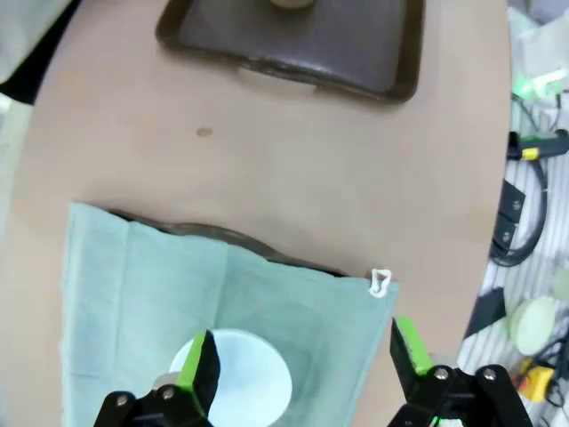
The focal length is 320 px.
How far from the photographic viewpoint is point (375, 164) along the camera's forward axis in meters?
0.330

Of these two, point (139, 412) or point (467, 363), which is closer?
point (139, 412)

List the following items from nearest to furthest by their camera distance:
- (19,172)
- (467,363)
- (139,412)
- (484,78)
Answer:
(139,412) → (19,172) → (484,78) → (467,363)

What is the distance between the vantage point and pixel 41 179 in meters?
0.301

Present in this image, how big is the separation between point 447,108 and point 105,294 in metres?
0.435

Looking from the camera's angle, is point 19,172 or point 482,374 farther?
point 19,172

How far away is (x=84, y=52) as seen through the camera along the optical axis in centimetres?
30.0

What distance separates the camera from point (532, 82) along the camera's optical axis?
47.8cm

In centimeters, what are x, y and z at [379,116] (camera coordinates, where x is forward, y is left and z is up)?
(32.9, -10.2, 11.0)

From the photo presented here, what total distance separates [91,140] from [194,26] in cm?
17.1

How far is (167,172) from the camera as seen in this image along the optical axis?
31.4 centimetres

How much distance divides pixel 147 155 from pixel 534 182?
66.7 centimetres

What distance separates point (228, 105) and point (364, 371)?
0.326 metres

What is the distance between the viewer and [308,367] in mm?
313

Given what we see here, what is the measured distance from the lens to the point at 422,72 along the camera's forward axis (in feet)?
1.088

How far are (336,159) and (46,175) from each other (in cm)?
33.0

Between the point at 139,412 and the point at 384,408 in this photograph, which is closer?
the point at 139,412

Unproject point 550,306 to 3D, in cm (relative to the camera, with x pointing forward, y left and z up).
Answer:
(46.0, -51.8, -17.2)

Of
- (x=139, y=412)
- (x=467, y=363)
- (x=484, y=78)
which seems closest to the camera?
(x=139, y=412)

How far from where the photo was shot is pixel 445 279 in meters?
0.340

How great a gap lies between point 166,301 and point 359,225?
21.3 centimetres

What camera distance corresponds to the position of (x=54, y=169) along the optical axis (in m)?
0.302

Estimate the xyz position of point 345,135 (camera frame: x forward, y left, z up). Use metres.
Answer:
(0.327, -0.063, 0.086)
